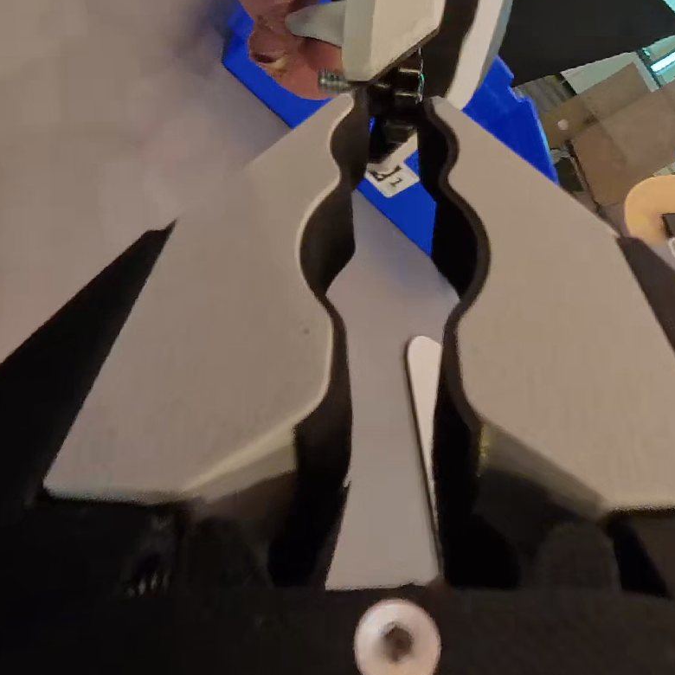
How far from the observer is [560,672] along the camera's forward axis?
5.4 cm

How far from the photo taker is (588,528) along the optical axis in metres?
0.07

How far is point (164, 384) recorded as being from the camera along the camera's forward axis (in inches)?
3.09

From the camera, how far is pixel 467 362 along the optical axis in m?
0.08

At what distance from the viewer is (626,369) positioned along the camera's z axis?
76mm

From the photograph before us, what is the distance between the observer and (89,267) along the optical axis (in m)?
0.29

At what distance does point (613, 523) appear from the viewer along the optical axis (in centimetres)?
6.6
